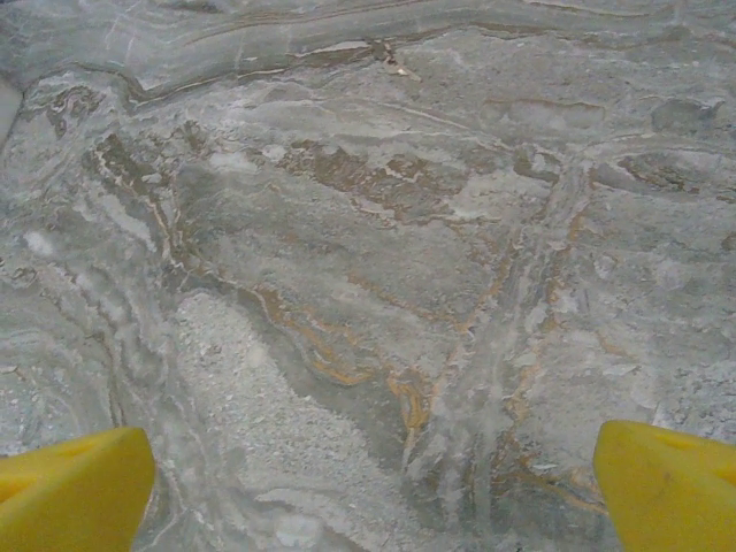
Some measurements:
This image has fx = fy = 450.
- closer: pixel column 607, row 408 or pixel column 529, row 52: pixel column 607, row 408
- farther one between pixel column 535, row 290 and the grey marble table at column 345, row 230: the grey marble table at column 345, row 230
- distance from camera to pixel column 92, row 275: 304 millimeters
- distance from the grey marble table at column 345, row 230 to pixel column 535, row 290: 113 millimeters
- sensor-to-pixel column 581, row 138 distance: 254 millimeters
